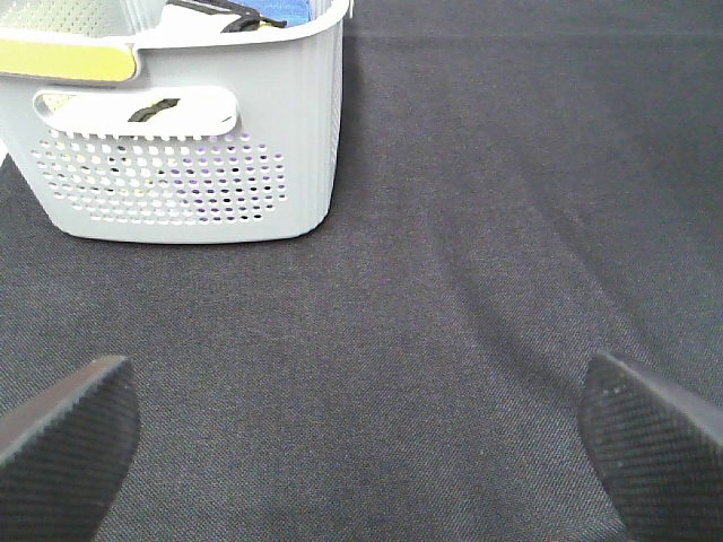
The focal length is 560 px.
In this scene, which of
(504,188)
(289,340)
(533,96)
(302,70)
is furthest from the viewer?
(533,96)

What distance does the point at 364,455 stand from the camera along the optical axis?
0.326 meters

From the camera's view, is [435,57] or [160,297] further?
[435,57]

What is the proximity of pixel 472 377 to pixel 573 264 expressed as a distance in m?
0.127

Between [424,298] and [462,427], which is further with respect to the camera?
[424,298]

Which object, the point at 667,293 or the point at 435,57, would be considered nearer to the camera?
the point at 667,293

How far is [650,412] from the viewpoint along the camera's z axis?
0.323 ft

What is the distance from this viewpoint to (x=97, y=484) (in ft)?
0.335

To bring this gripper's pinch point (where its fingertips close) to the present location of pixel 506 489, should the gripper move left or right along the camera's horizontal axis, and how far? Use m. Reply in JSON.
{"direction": "right", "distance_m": 0.083}

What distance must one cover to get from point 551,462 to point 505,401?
42 millimetres

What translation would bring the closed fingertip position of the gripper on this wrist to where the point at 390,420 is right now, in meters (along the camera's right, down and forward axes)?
(0.019, 0.074, 0.218)

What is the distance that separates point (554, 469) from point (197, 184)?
0.279 meters

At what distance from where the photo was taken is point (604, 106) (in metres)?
0.546

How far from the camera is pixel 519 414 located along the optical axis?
0.344 metres

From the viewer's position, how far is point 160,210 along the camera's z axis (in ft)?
1.268

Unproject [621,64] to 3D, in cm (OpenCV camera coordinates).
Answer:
(27.8, -19.2, 59.6)

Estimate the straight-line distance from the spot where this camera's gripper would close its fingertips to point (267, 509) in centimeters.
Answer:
22.4

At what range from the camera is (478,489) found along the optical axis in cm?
31.6

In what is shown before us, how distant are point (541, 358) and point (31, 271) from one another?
362 millimetres

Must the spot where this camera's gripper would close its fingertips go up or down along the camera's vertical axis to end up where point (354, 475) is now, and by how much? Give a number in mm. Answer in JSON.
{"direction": "down", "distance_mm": 99}

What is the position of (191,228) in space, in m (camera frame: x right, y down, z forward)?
(-0.121, -0.013, 0.404)

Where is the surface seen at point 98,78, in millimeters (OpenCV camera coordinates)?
(-132, -85, 285)

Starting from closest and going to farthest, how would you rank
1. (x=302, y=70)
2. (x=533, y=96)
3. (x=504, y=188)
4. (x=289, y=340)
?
(x=302, y=70)
(x=289, y=340)
(x=504, y=188)
(x=533, y=96)

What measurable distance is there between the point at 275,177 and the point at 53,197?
0.152 m

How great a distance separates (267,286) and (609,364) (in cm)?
30.9

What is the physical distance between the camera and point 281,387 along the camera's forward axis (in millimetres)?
351

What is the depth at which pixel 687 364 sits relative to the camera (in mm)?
368
